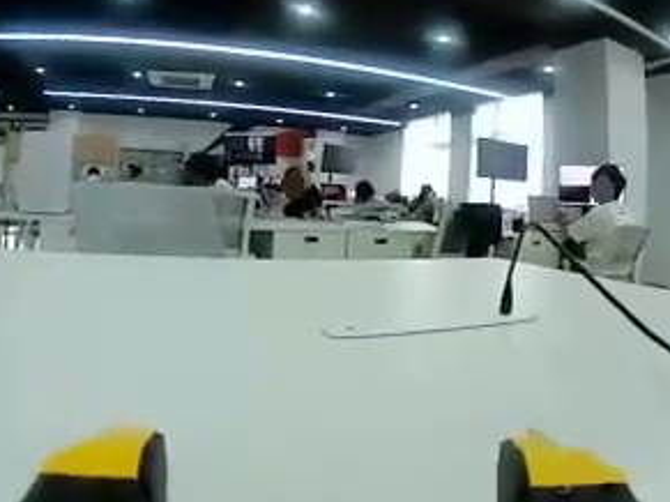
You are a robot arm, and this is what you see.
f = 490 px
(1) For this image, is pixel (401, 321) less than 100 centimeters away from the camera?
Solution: yes
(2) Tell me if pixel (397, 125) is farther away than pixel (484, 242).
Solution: yes
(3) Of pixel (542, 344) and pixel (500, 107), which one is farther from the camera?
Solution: Pixel (500, 107) is farther.
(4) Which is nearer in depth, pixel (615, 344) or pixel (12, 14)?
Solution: Pixel (615, 344) is the nearer one.
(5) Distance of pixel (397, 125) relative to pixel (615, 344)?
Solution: I get 571 centimeters.
